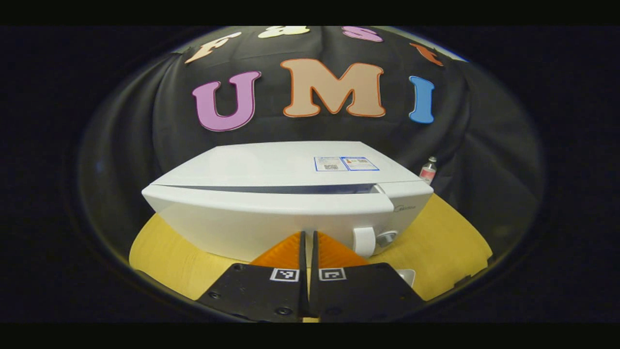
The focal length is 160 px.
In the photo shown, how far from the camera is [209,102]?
1.429 feet

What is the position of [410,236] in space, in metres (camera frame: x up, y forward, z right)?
(-0.174, 0.310, 0.261)

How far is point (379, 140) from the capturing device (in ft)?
1.711

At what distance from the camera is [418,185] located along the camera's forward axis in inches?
6.07

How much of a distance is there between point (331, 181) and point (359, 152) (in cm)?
13.3

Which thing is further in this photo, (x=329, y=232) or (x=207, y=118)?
(x=207, y=118)

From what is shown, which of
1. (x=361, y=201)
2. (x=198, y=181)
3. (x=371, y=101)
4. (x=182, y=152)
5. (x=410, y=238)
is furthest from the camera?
(x=182, y=152)

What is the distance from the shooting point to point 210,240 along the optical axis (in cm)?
18.4

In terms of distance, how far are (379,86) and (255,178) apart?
1.749ft

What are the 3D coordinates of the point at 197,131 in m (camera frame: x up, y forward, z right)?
(0.215, 0.491, -0.460)

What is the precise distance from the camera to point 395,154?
54.6cm

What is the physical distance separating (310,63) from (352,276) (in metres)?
0.570

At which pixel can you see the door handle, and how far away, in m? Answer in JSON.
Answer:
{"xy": [364, 241], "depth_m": 0.134}

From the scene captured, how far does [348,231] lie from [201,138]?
2.144 ft

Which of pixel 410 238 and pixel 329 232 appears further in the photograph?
pixel 410 238

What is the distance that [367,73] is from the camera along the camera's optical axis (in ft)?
1.263

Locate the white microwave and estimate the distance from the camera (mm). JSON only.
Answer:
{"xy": [290, 167], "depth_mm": 197}

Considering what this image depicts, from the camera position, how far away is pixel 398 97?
43.3cm

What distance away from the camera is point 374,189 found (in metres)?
0.157
